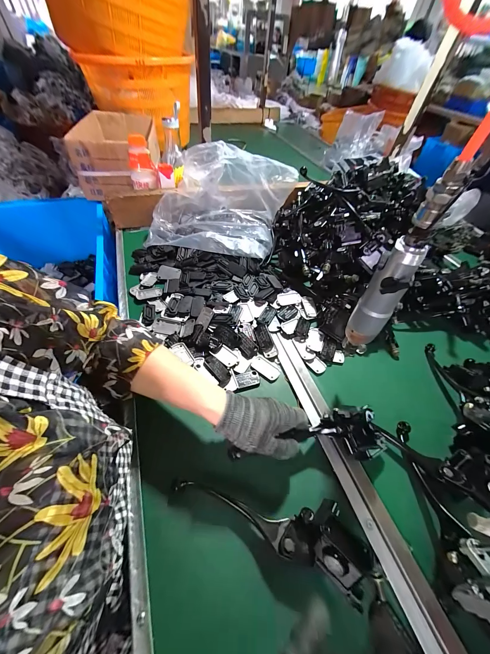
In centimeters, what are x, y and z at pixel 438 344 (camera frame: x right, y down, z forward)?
(40.2, 3.6, 49.1)

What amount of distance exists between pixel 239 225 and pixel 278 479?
56.5cm

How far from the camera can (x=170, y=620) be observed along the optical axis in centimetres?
23.7

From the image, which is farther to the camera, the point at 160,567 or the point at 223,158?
the point at 223,158

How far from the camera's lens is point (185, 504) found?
292 millimetres

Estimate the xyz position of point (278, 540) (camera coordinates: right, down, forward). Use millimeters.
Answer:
(36, 234, 259)

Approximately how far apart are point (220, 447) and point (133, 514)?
123 mm

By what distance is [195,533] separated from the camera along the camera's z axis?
0.28 metres

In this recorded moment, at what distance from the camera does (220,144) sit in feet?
1.60

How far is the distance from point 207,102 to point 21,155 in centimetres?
196.7

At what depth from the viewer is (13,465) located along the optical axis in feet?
0.52

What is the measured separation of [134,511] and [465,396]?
515 mm

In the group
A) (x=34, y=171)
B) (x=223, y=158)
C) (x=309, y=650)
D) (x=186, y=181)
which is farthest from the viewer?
(x=34, y=171)

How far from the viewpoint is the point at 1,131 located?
1.52 m

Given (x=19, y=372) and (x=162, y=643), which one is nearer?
(x=19, y=372)

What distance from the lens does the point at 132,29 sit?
89.3 centimetres

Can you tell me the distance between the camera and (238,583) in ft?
0.84

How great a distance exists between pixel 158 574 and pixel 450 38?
1.16m

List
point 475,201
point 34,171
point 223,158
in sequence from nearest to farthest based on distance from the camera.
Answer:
point 223,158
point 475,201
point 34,171

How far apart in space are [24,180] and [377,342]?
7.296 feet

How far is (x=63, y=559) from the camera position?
156mm

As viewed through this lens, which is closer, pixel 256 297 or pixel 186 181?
pixel 256 297

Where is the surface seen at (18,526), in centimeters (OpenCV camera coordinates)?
(-14.3, 12.6, 14.9)
